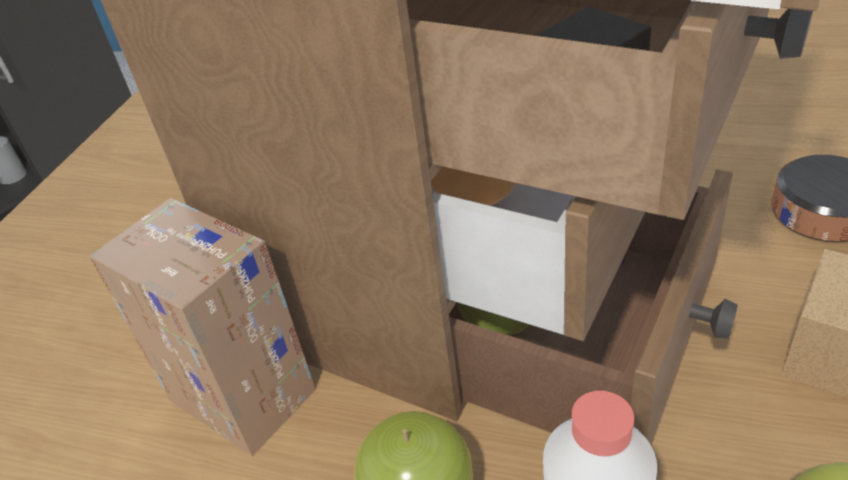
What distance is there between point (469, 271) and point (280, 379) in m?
0.175

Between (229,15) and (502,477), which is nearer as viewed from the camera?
(229,15)

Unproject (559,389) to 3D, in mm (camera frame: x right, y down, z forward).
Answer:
(86, 95, 475)

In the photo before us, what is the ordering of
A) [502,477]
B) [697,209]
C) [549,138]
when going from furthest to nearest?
[697,209], [502,477], [549,138]

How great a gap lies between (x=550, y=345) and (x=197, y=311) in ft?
0.863

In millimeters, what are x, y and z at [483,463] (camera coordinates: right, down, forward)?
(41, 152, 508)

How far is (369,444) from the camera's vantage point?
457mm

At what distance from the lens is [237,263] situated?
456mm

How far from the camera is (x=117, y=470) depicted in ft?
1.763

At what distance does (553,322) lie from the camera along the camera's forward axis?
1.429ft

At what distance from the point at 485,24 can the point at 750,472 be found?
343 millimetres

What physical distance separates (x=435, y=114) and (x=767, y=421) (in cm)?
32.2

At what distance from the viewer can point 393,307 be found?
1.579ft

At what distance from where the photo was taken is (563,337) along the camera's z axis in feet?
1.864

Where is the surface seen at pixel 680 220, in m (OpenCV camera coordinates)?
(0.202, -0.015, 0.586)

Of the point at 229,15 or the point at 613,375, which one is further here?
the point at 613,375

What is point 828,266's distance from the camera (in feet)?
1.705

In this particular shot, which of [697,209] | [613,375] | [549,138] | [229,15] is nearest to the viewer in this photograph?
[549,138]

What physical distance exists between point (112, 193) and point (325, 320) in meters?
0.391

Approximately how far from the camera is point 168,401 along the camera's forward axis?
1.901ft

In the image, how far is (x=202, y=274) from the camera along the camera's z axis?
451mm

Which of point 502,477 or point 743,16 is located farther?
point 502,477

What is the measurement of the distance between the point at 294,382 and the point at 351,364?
0.044 metres
